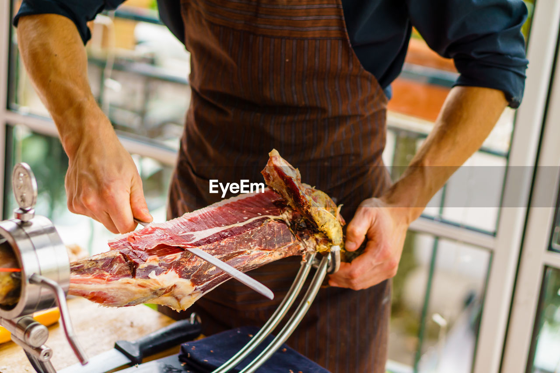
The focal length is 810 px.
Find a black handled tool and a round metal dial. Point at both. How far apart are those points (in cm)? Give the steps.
Black handled tool: at (140, 348), depth ≈ 130.2 cm
Round metal dial: at (24, 186), depth ≈ 104.7 cm
Offset across the image ≈ 28.0 cm
Depth offset = 130.2 - 104.7 = 25.5 cm
Total distance = √(offset across the image² + depth offset²) = √(28.0² + 25.5²) = 37.9 cm
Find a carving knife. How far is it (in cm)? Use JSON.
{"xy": [226, 268], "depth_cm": 113.4}
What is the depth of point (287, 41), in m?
1.418
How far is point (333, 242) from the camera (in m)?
1.349
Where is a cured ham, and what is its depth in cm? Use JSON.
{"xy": [215, 235], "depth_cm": 126.2}
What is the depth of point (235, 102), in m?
1.493
